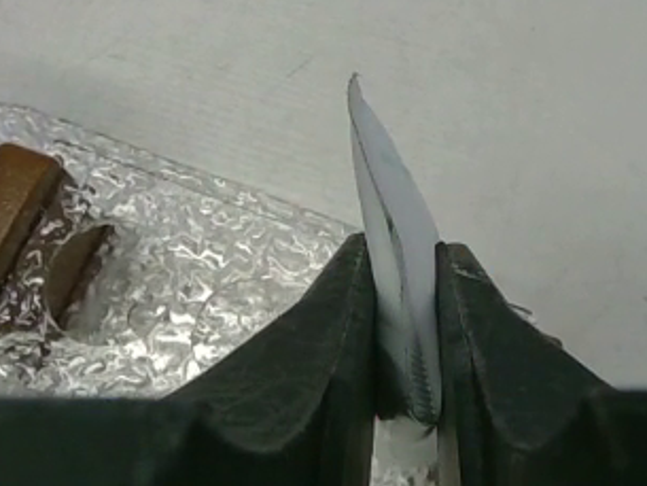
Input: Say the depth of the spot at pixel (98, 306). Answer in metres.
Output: 0.334 m
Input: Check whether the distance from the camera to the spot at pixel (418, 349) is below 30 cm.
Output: yes
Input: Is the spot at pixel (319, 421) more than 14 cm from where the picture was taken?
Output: no
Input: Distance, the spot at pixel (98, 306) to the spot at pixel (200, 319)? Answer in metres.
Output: 0.038 m
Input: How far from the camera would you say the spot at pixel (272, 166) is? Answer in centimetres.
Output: 35.7 cm
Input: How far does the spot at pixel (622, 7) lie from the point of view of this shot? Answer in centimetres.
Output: 37.3 cm
